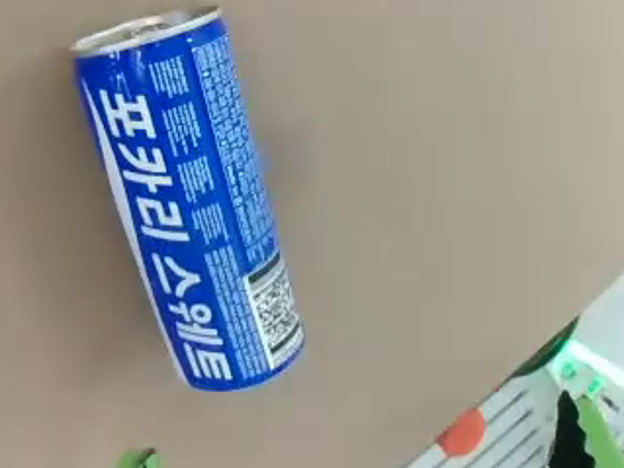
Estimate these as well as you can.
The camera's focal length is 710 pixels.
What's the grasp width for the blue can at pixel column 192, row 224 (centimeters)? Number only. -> 4.9
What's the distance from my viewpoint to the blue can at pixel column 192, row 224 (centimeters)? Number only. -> 22.3
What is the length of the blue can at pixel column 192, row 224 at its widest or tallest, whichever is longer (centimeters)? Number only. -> 14.0
